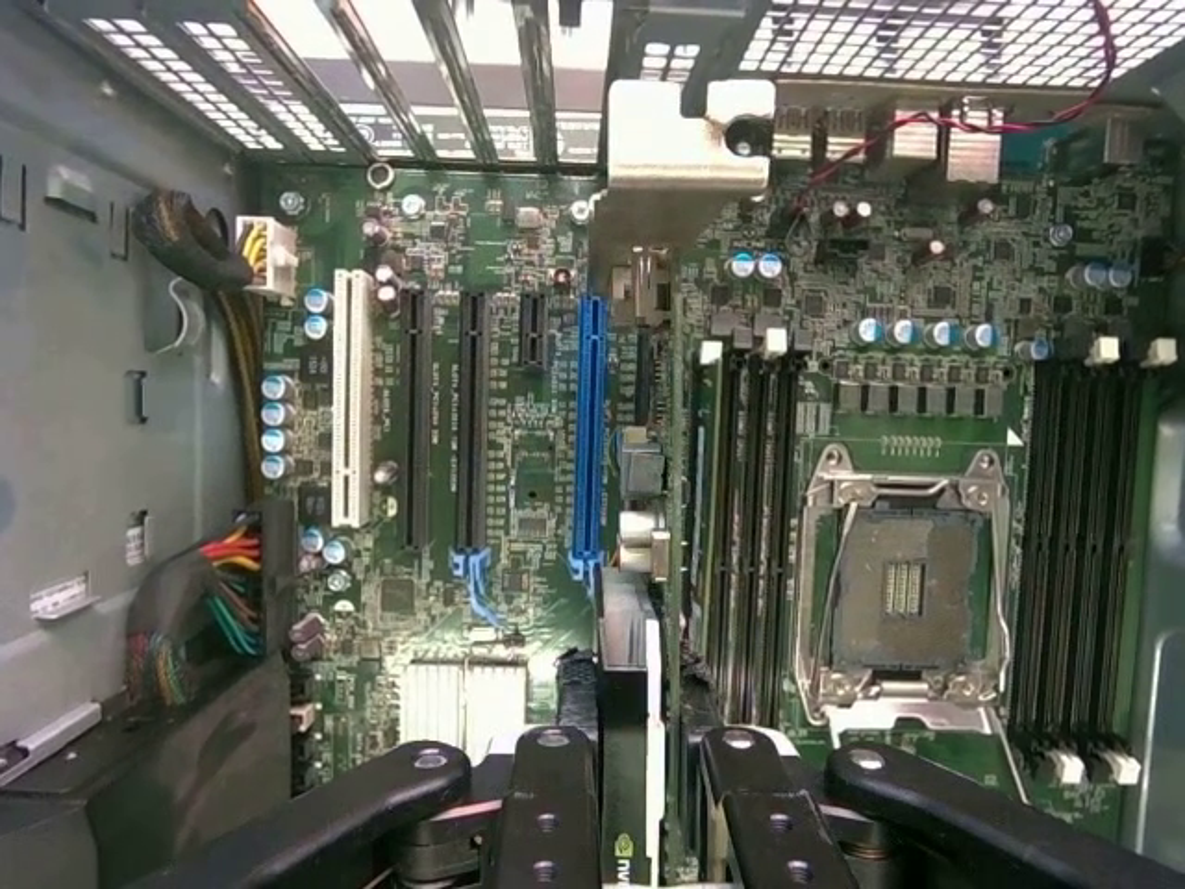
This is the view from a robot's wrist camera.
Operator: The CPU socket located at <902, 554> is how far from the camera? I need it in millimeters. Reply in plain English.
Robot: The z-distance from the camera to the CPU socket located at <902, 554> is 262mm.
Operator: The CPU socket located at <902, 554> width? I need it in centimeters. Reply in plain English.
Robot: The width of the CPU socket located at <902, 554> is 7.5cm.
